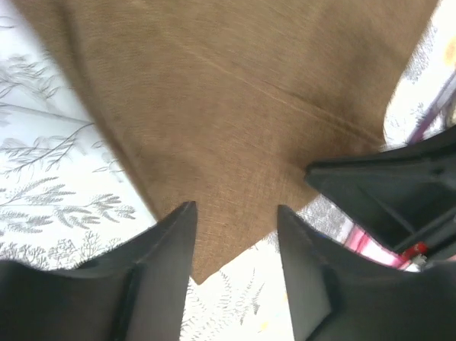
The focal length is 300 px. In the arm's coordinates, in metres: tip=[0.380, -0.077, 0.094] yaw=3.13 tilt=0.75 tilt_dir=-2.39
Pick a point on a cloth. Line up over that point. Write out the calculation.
Cloth: pixel (216, 90)
Spot straight below the gripper: (178, 167)
Error right in the image ≈ 0.030 m
Error up in the image ≈ 0.049 m
Image right, in the arm's axes = (cos(yaw), sin(yaw)) = (cos(3.13), sin(3.13)) = (-1.000, 0.012)
Image up, in the arm's axes = (-sin(yaw), cos(yaw)) = (-0.012, -1.000)
Move = error right × image right + error up × image up = 0.030 × (-1.000, 0.012) + 0.049 × (-0.012, -1.000) = (-0.031, -0.049) m
Goal = tip + move = (0.380, -0.077) + (-0.031, -0.049) = (0.349, -0.126) m
Distance to move = √((-0.031)² + (-0.049)²) = 0.058 m
Lined up to begin with (within 0.02 m)? 0.058 ≥ 0.02, so no
